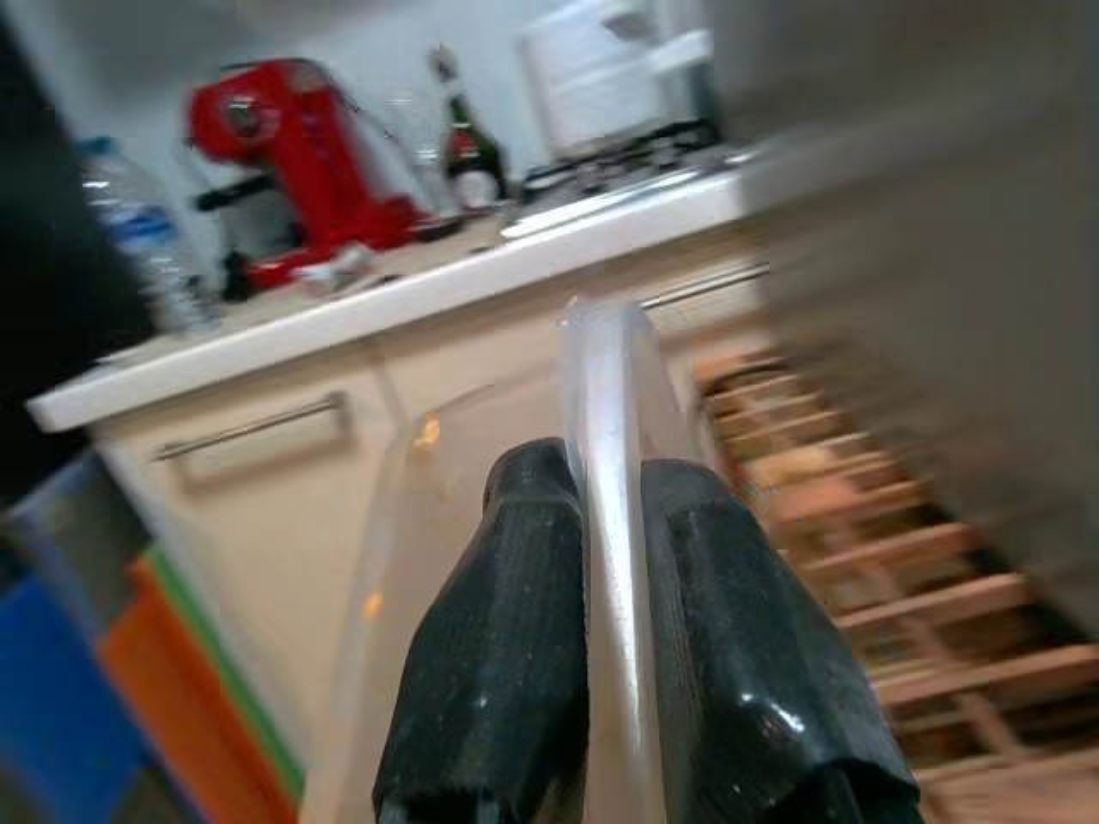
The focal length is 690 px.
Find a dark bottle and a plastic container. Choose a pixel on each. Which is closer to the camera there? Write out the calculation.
Dark bottle: at (471, 153), depth ≈ 95.6 cm
Plastic container: at (165, 265), depth ≈ 71.4 cm
Depths: 71.4 < 95.6
Answer: plastic container
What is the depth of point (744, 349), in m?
0.645
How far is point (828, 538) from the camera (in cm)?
39.3
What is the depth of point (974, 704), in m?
0.267
